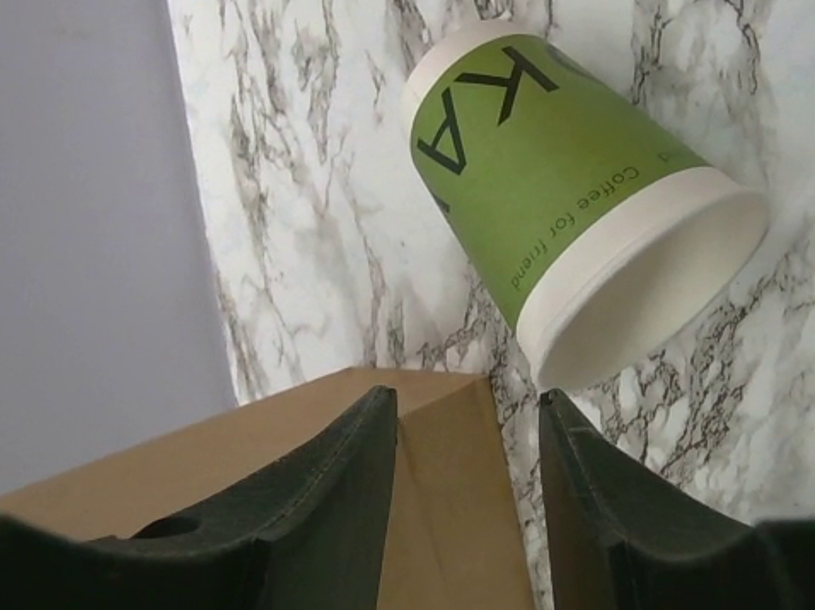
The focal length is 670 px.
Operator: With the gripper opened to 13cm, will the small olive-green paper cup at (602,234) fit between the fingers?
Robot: Yep
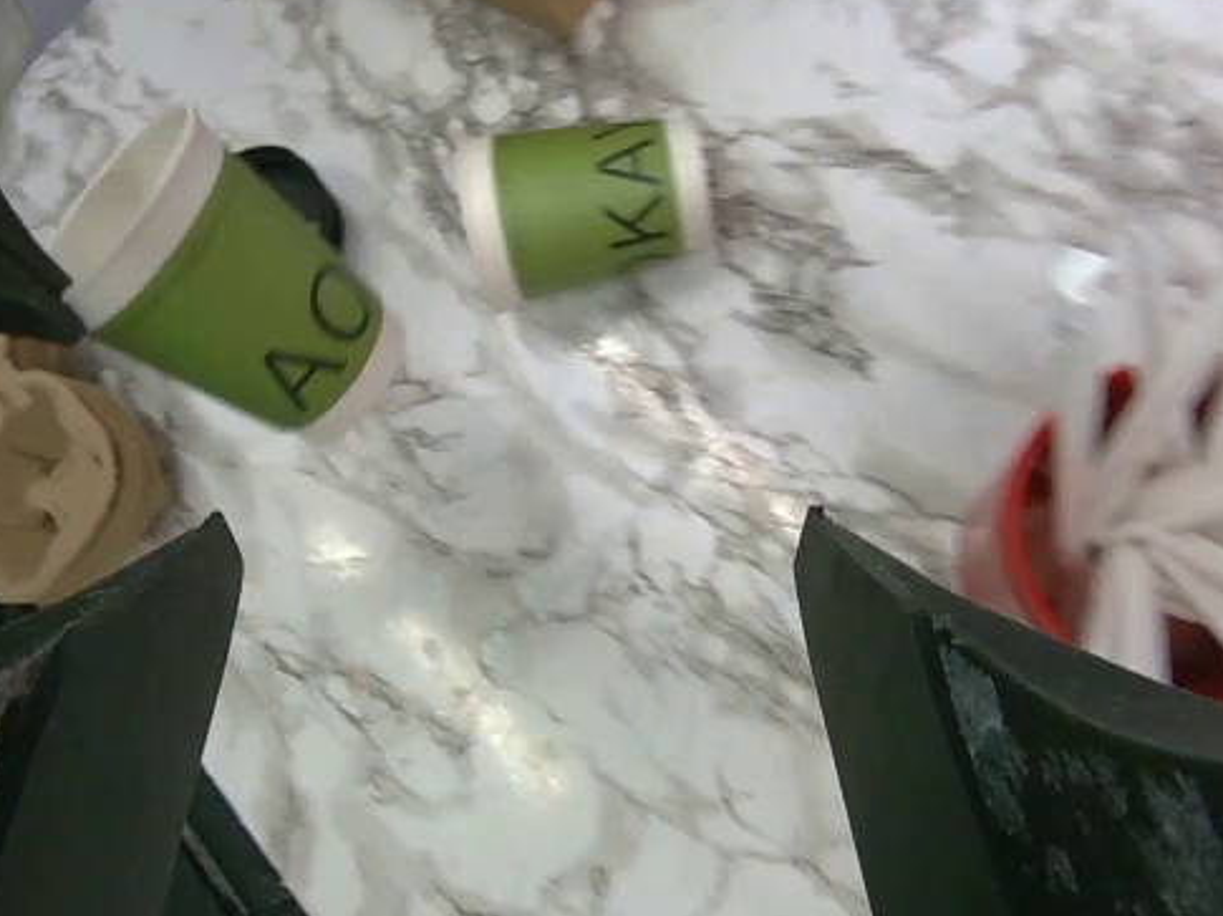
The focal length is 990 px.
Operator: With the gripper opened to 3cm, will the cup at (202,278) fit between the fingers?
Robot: Nope
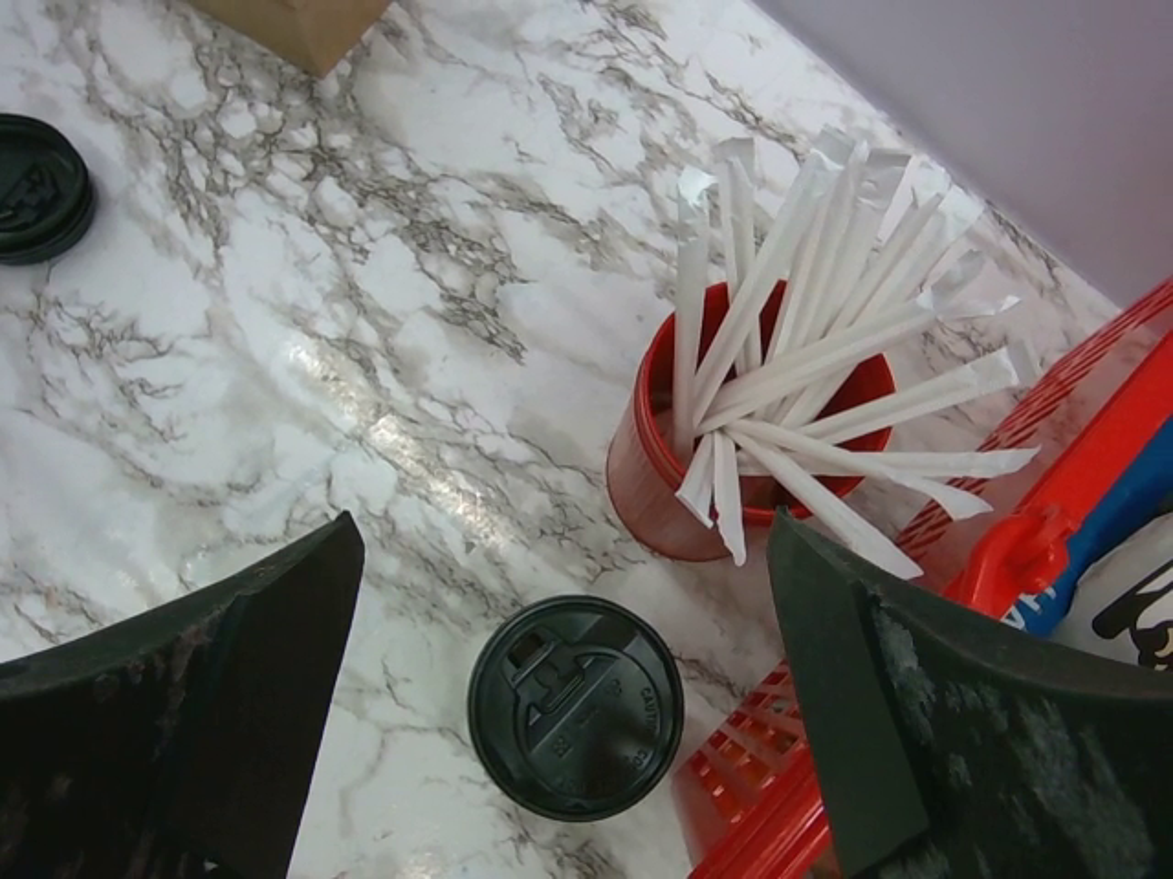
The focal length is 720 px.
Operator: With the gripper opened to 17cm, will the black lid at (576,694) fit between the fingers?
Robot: Yep
